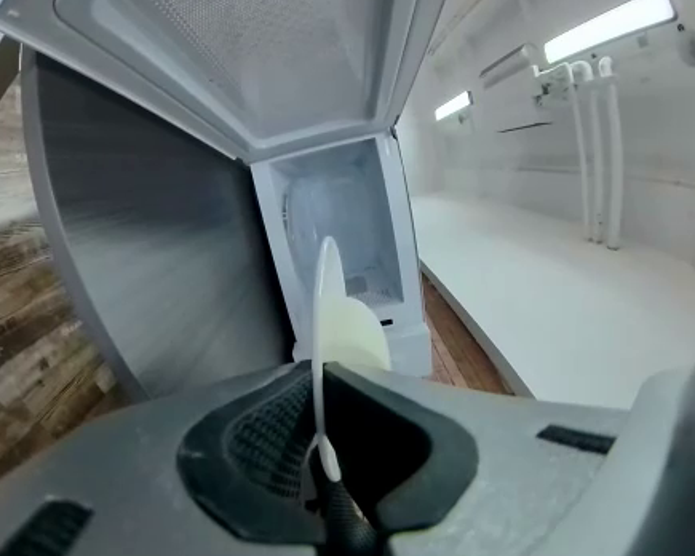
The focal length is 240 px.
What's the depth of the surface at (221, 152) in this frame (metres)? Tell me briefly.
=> The surface at (221, 152) lies at roughly 0.280 m from the camera.
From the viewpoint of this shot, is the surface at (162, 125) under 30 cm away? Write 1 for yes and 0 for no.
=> 1
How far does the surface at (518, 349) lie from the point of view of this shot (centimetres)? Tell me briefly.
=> The distance from the camera to the surface at (518, 349) is 92.9 cm.
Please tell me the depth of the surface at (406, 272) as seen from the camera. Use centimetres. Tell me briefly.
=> The estimated depth of the surface at (406, 272) from the camera is 40.8 cm.
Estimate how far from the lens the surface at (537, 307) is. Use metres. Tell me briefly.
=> The surface at (537, 307) is at a depth of 1.110 m.
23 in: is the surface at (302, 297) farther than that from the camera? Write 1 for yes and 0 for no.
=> 0
